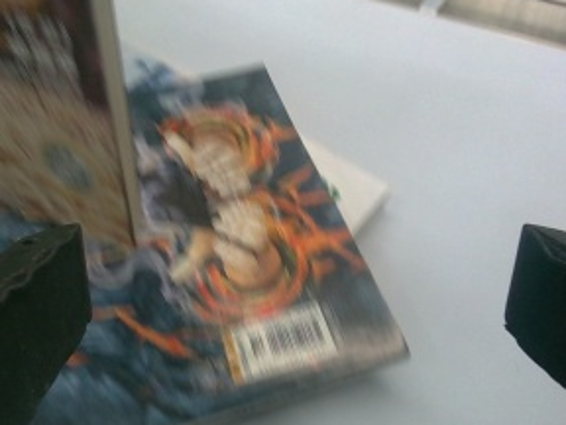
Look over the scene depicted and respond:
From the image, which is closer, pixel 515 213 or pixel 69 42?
pixel 69 42

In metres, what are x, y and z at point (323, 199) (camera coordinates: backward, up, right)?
(-0.202, 0.006, 0.018)

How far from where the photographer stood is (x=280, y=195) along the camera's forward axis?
0.662 ft

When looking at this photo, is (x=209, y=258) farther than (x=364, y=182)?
No

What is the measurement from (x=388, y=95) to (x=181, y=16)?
7.12 inches

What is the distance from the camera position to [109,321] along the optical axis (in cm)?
16.1

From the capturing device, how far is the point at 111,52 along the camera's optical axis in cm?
11.9

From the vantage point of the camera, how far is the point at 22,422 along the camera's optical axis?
0.203 ft

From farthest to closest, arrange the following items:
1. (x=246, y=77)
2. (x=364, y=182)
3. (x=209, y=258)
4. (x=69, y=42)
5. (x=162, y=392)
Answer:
(x=246, y=77), (x=364, y=182), (x=209, y=258), (x=162, y=392), (x=69, y=42)

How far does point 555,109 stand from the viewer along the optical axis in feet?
0.978

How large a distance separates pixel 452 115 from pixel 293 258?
0.172m

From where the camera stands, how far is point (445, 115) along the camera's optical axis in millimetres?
287

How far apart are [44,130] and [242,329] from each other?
0.102 metres

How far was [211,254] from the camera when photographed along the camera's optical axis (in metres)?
0.181

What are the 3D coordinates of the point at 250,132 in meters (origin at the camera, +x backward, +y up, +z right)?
(-0.227, 0.042, -0.018)

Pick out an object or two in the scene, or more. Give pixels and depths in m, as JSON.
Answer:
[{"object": "orange-art cover", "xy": [256, 233], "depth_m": 0.188}]

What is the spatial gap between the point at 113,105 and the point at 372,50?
0.817ft

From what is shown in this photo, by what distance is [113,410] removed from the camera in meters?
0.144
